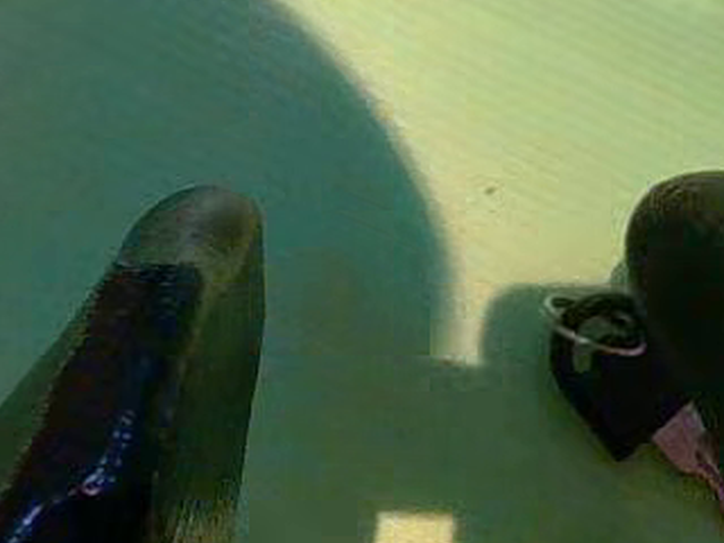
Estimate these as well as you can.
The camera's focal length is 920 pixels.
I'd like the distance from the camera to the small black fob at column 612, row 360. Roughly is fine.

about 0.12 metres

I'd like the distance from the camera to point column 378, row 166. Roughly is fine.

about 0.14 metres

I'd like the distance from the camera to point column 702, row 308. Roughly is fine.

about 0.09 metres

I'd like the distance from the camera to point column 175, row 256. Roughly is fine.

about 0.08 metres

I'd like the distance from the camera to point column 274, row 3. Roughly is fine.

about 0.14 metres

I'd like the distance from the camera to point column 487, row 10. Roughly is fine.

about 0.14 metres

